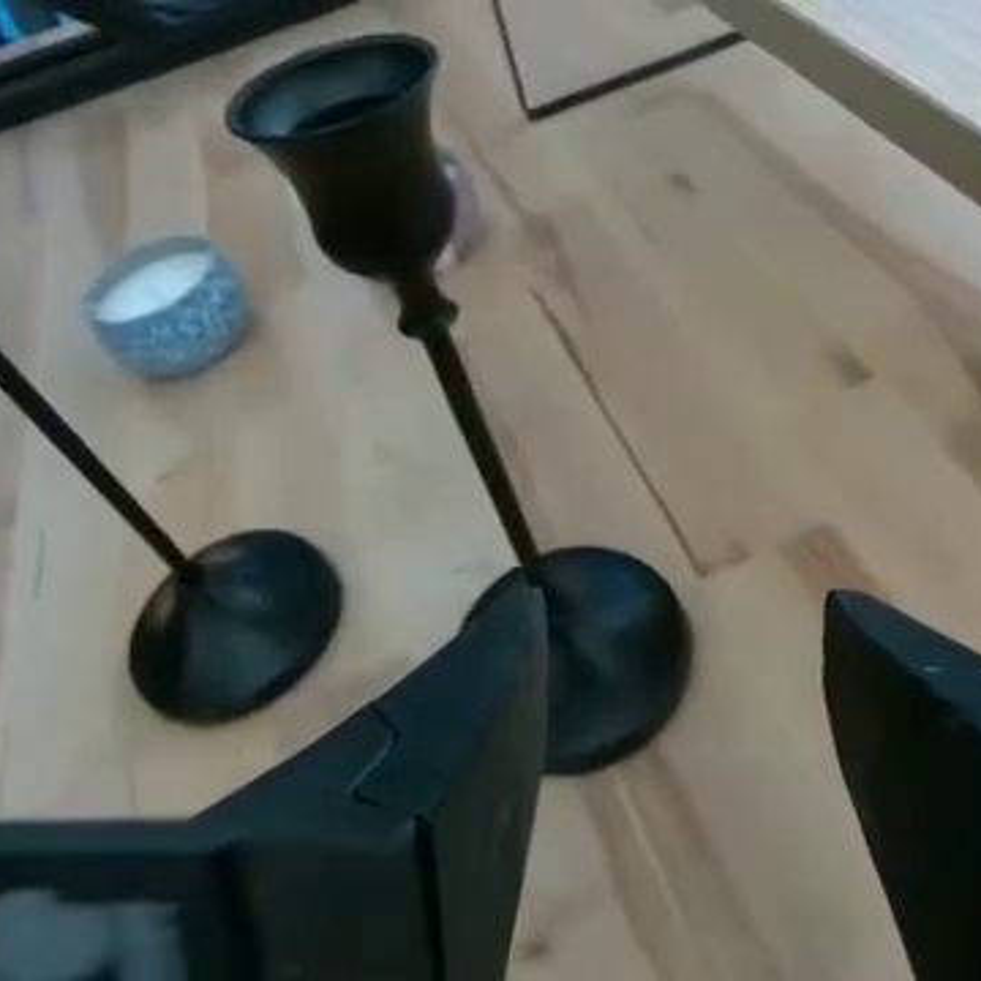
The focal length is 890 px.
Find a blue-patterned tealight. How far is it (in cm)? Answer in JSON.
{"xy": [167, 301], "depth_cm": 35.5}
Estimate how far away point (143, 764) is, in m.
0.258
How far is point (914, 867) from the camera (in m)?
0.083
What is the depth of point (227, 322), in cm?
37.3
